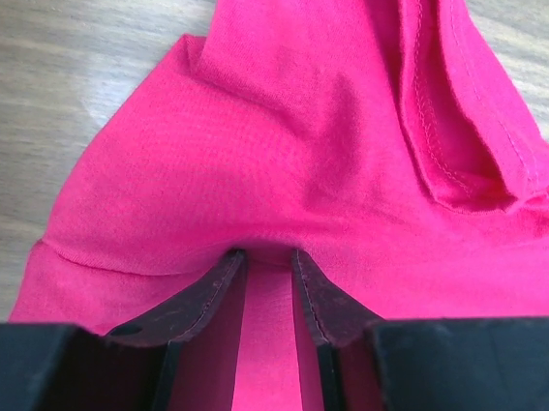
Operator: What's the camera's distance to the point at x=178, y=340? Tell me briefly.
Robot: 0.062 m, roughly.
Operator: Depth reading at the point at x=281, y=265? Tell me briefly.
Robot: Around 0.153 m.
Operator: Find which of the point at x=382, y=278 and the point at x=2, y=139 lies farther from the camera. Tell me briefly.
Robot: The point at x=382, y=278 is further.
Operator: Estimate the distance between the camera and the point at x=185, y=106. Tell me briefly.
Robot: Roughly 0.132 m.
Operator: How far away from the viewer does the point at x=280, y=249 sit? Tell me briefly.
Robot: Roughly 0.146 m from the viewpoint.
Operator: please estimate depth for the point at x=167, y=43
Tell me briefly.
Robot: It's 0.132 m away.
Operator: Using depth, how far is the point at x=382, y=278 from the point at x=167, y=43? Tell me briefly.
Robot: My estimate is 0.122 m.
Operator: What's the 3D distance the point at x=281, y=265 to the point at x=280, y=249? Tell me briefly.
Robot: Estimated: 0.010 m.
